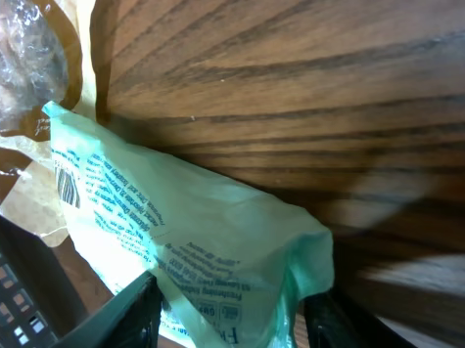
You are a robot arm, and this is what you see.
Give me the fingertip distance to the pale green packet seen at (232, 246).
approx. 23 millimeters

